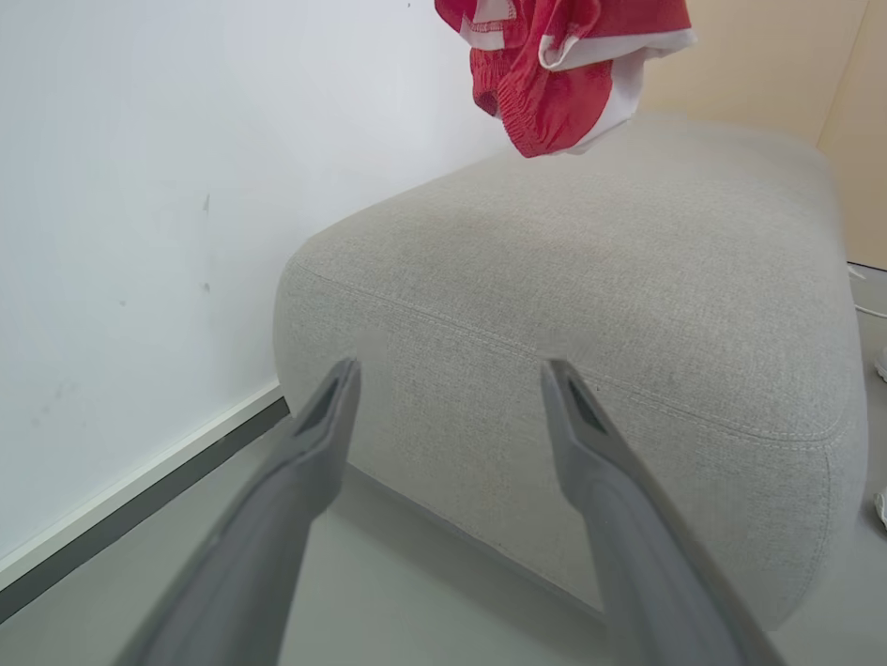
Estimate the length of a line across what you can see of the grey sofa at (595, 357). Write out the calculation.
Real size ~ 53.0 cm
Opposite edges: (273, 319), (864, 390)
Size in pixels = sqrt((864 - 273)**2 + (390 - 319)**2) = 595 px
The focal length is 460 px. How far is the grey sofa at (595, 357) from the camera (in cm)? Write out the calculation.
Depth = focal length * real size / size in pixels = 460 * 53.0 / 595 = 41.0 cm
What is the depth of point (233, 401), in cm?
63.7
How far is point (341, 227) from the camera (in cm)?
50.4
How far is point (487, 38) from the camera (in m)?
0.315
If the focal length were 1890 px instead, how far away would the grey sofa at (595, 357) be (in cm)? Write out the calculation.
Depth = focal length * real size / size in pixels = 1890 * 53.0 / 595 = 168.4 cm
